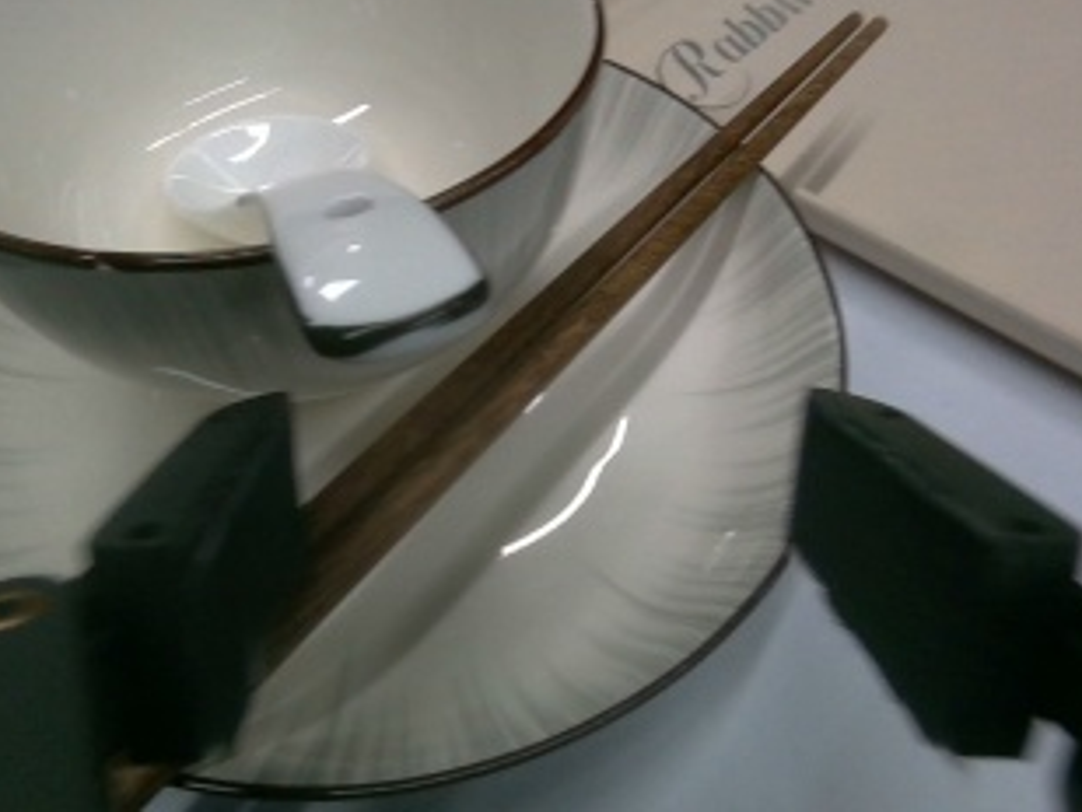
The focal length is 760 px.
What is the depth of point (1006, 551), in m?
0.065
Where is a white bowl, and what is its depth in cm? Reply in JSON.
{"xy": [57, 75], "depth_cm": 14.6}
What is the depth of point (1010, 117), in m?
0.231
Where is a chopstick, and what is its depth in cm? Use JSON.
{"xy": [383, 491], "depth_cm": 11.5}
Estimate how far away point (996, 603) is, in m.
0.066
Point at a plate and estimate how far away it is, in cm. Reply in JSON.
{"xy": [590, 561], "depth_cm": 14.2}
